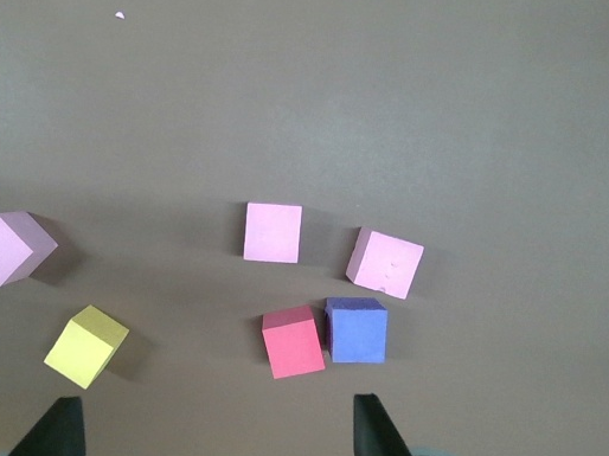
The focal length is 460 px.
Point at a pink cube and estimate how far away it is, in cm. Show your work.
Pixel: (290, 338)
Endpoints: (285, 311), (298, 373)
Size in the image = sqrt((298 - 285)^2 + (373 - 311)^2) = 63 px
Actual size: about 7.2 cm
Distance from the camera = focal length * actual size / size in the image = 460 * 7.2 / 63 = 52.6 cm
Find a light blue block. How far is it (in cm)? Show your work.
Pixel: (357, 318)
Endpoints: (329, 330), (386, 330)
Size in the image = 386 - 329 = 57 px
Actual size: about 6.3 cm
Distance from the camera = focal length * actual size / size in the image = 460 * 6.3 / 57 = 50.8 cm
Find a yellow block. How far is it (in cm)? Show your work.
Pixel: (90, 338)
Endpoints: (66, 376), (106, 315)
Size in the image = sqrt((106 - 66)^2 + (376 - 315)^2) = 73 px
Actual size: about 8.1 cm
Distance from the camera = focal length * actual size / size in the image = 460 * 8.1 / 73 = 51.0 cm
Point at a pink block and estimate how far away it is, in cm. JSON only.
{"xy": [12, 244], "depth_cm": 50.6}
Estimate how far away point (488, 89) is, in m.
0.523
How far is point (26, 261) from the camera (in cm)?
51.5
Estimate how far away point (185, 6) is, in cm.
53.0
